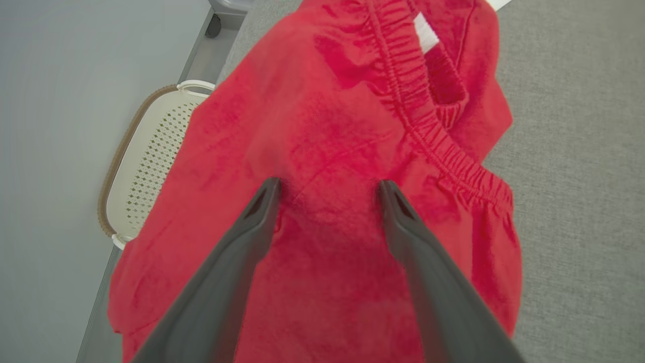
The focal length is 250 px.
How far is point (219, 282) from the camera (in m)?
0.064
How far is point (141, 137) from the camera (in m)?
0.475
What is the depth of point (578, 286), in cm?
13.7
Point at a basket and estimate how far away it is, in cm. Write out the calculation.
Pixel: (151, 142)
Endpoints: (106, 233), (185, 81)
Span in pixels = sqrt((185 - 106)**2 + (233 - 81)**2) = 171 px
Physical span ~ 32.1 cm
Distance = focal length * physical span / span in pixels = 250 * 32.1 / 171 = 46.9 cm
